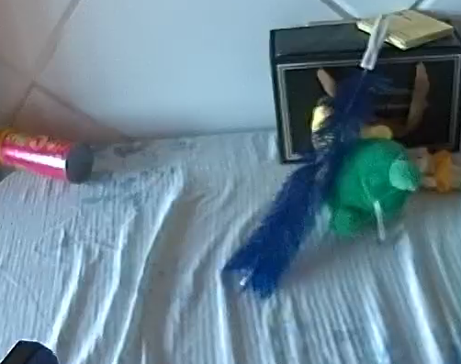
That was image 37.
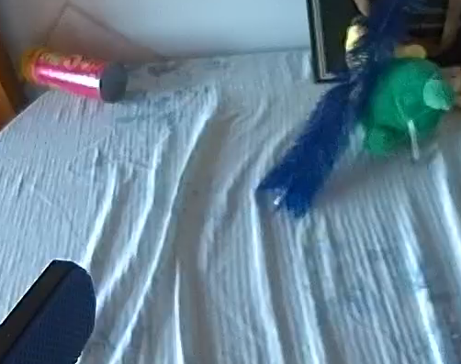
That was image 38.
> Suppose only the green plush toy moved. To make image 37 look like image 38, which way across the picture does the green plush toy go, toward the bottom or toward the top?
Toward the top.
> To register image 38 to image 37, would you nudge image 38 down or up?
Down.
